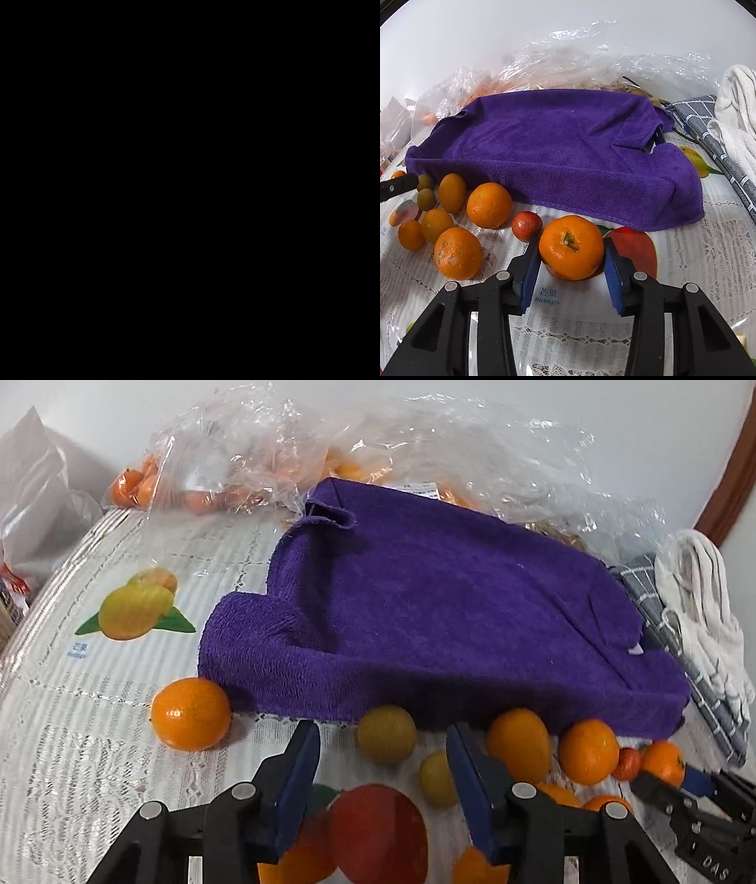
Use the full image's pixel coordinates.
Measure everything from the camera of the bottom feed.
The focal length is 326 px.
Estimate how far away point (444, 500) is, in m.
0.298
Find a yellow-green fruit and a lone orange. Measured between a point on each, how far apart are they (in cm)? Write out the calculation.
Yellow-green fruit: pixel (386, 734), depth ≈ 13.4 cm
Lone orange: pixel (191, 713), depth ≈ 11.2 cm
Offset across the image ≈ 7.9 cm
Depth offset = 13.4 − 11.2 = 2.2 cm
Straight-line distance = √(offset across the image² + depth offset²) = √(7.9² + 2.2²) = 8.2 cm
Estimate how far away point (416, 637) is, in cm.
20.0
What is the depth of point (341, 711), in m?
0.147
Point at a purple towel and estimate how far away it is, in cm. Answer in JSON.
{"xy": [441, 607], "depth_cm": 22.5}
